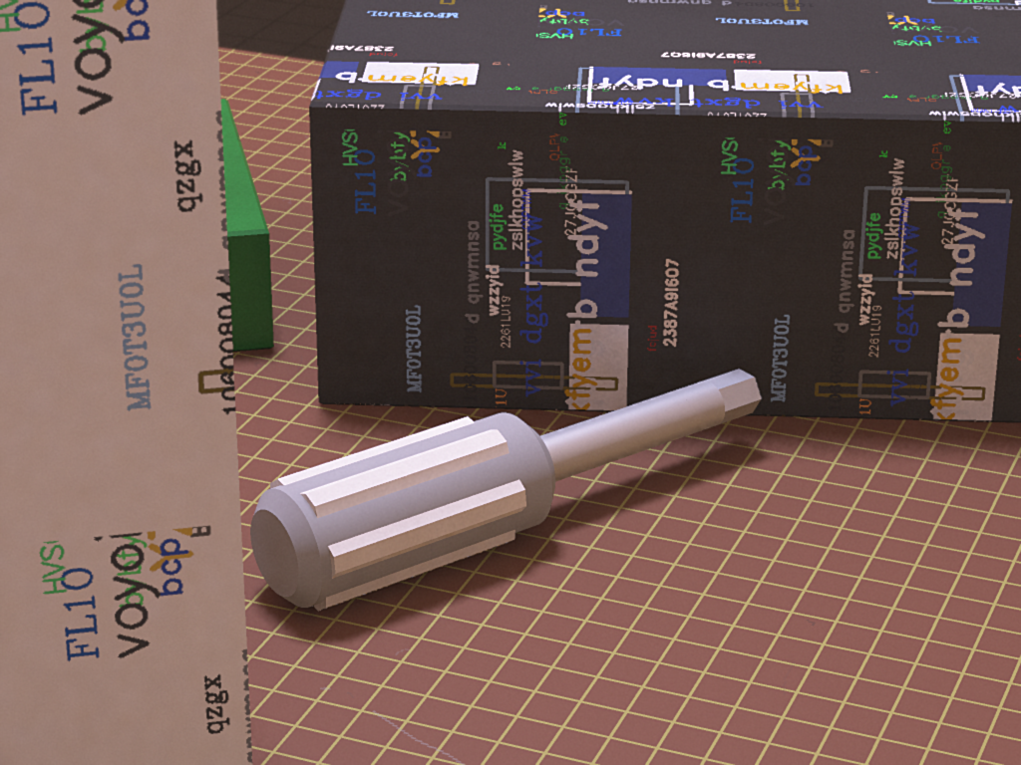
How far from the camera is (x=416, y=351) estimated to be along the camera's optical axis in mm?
547

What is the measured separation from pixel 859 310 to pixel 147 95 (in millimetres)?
236

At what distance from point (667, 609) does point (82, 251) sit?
0.568ft

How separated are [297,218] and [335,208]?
112 millimetres

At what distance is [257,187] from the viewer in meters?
0.662

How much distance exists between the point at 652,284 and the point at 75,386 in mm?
208

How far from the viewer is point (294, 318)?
23.34 inches

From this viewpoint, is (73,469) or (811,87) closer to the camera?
(73,469)

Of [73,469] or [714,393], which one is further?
[714,393]

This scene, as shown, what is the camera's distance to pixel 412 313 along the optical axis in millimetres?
543

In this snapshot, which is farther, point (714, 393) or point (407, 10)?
point (407, 10)

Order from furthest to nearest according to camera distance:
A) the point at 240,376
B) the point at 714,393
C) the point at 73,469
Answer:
the point at 240,376 > the point at 714,393 > the point at 73,469

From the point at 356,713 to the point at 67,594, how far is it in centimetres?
9.8

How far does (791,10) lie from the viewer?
1.892 ft

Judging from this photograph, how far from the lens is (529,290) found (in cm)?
54.0

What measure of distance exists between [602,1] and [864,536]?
0.145m

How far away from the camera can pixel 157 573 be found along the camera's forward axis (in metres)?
0.364

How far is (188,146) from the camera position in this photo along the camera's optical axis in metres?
0.338

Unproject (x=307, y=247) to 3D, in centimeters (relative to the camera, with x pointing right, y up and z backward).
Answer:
(-4.8, 3.2, -62.9)

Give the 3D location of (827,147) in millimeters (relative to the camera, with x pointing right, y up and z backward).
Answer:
(62, 46, -523)

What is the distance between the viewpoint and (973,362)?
21.32 inches

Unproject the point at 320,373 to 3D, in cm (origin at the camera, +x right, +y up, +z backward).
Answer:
(-3.9, 0.2, -55.0)

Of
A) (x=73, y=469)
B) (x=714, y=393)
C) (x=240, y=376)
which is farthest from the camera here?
(x=240, y=376)
